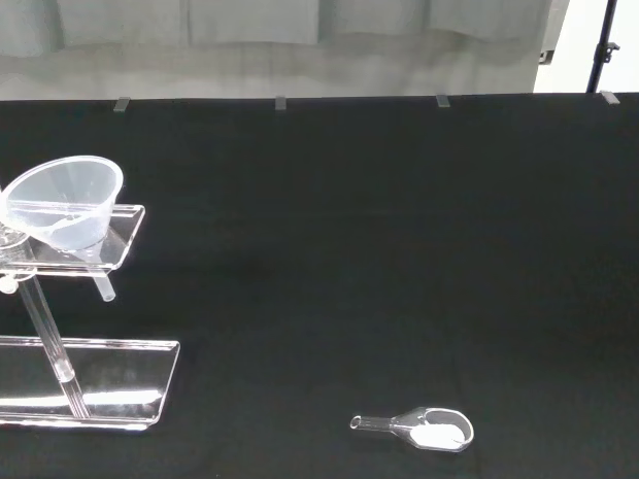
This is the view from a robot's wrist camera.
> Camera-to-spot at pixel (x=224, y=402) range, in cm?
~58.4 centimetres.
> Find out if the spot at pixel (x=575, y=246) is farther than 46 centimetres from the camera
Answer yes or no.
Yes.
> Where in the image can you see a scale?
Can't see any scale.
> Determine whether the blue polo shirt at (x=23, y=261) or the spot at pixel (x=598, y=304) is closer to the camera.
No blue polo shirt in this image.
